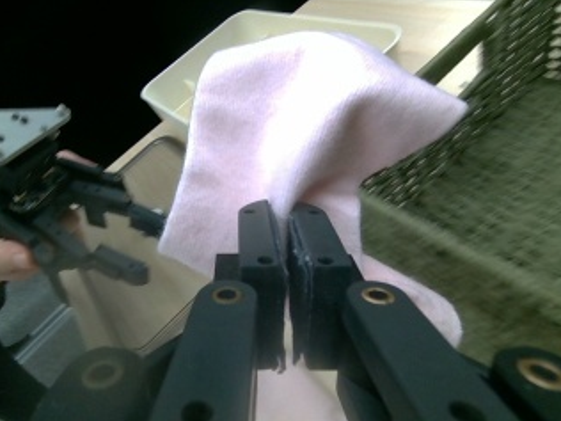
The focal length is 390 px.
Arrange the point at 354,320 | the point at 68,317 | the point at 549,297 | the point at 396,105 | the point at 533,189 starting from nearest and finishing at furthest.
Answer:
the point at 354,320, the point at 396,105, the point at 549,297, the point at 533,189, the point at 68,317

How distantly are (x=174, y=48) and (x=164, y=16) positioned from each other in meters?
0.111

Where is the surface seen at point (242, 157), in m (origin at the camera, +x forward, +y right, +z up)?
(0.131, -0.013, 0.018)

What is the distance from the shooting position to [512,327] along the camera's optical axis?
0.600 feet

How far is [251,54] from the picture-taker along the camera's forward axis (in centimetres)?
12.3

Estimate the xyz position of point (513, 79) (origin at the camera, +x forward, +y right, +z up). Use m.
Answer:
(0.336, 0.192, 0.109)

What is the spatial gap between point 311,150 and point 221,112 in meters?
0.039

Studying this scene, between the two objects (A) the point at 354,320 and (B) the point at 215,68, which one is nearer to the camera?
(A) the point at 354,320

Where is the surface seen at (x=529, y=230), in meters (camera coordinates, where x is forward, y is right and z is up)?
(0.286, 0.173, -0.014)

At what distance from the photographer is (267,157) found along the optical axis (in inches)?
4.89

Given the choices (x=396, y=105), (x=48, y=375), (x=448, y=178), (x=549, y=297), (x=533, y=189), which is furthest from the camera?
(x=48, y=375)

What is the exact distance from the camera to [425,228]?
185 millimetres

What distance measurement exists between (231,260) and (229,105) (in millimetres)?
62

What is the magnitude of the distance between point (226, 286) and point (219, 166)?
7.1cm

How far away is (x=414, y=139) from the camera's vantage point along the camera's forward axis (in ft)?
0.399

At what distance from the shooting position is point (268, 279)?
7.8 centimetres

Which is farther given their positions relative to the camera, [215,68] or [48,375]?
[48,375]

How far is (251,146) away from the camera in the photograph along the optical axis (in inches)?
5.08

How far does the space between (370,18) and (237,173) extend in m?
0.519

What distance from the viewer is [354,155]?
12.1cm

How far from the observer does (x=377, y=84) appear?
0.343 feet

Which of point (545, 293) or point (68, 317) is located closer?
point (545, 293)

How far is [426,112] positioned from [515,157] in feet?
0.848
